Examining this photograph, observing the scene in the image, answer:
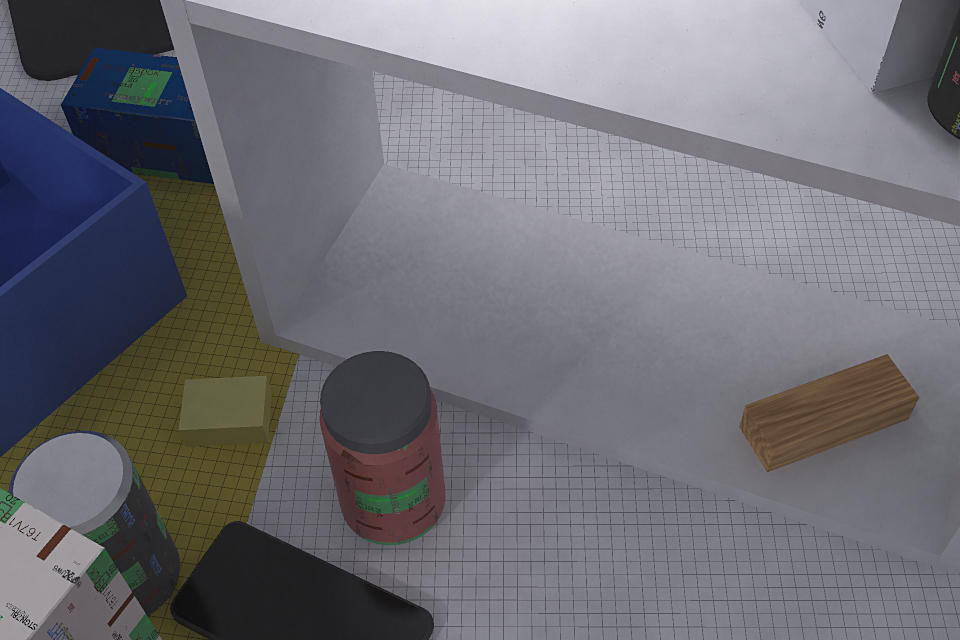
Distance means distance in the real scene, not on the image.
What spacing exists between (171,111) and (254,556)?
34.8 centimetres

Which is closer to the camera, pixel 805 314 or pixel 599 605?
pixel 599 605

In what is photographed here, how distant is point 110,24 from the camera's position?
3.387 ft

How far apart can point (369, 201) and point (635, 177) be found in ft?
0.681

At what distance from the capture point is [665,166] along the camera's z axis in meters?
0.928

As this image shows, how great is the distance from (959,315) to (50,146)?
25.44 inches

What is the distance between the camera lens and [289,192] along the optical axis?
0.772m

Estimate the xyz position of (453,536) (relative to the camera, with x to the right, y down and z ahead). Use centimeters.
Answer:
(-1.7, 13.6, 74.1)

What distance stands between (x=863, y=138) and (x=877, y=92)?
1.25 inches

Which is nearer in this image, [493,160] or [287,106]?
[287,106]

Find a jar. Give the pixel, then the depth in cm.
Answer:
(383, 446), 64.3 cm

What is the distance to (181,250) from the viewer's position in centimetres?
88.7

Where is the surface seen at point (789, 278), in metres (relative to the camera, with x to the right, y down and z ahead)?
(0.224, -0.030, 0.858)

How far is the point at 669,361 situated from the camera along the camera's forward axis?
799 mm

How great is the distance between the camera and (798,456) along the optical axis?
0.745 metres

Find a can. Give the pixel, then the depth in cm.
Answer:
(103, 508), 62.1 cm

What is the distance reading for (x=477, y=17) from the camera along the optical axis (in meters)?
0.578

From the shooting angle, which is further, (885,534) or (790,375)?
(790,375)

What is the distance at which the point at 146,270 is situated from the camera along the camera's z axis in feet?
2.655
